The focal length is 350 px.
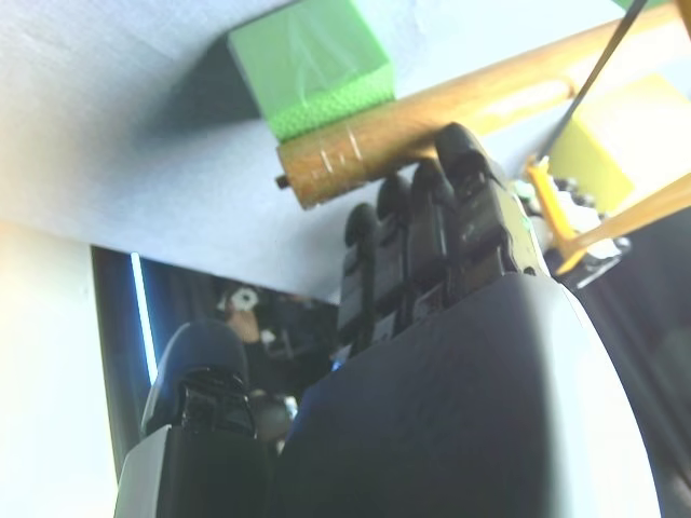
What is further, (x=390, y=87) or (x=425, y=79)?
(x=425, y=79)

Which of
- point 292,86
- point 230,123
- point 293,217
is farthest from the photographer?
point 293,217

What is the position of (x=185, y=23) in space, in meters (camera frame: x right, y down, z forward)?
(-0.085, -0.116, 0.161)

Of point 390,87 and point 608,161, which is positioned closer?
point 390,87

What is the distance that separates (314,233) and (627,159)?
31.8cm

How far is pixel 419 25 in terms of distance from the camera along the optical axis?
0.22 meters

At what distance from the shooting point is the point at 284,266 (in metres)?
0.40

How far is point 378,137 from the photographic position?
0.521 ft

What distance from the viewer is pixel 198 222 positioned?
27.9 centimetres

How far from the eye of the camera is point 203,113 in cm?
20.4

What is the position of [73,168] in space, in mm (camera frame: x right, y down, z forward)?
(-166, -60, 196)

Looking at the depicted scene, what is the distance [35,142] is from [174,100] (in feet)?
0.23

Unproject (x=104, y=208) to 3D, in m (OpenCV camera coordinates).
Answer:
(-0.172, -0.043, 0.229)

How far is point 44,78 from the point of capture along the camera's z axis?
154 millimetres

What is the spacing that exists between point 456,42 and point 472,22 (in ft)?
0.05

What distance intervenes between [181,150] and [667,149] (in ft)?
1.42

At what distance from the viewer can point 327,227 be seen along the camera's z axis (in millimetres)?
366

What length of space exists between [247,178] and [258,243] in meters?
0.09

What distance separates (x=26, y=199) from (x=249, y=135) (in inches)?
5.18

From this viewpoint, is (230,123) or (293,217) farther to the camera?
(293,217)

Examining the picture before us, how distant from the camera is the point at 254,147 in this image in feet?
0.79

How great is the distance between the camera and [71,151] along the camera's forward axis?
188 millimetres

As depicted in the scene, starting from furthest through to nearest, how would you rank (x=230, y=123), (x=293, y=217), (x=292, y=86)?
(x=293, y=217)
(x=230, y=123)
(x=292, y=86)
